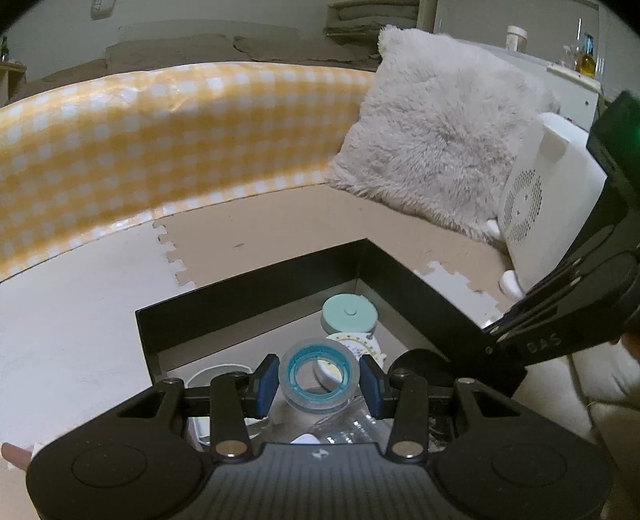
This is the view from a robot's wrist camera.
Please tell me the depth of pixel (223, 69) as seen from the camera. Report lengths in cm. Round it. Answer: Approximately 30 cm.
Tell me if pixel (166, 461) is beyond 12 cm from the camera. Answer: No.
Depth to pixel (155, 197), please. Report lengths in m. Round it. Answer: Approximately 0.37 m.
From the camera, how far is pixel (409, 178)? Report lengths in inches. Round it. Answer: Approximately 17 in.
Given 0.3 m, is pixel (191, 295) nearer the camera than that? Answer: Yes.
